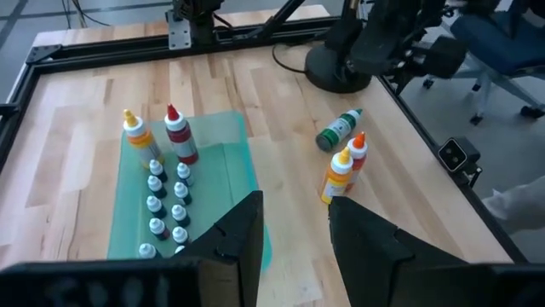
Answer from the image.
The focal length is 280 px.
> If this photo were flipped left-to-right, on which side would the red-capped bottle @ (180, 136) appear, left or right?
Right.
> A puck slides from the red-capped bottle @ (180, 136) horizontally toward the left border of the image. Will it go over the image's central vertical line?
No.
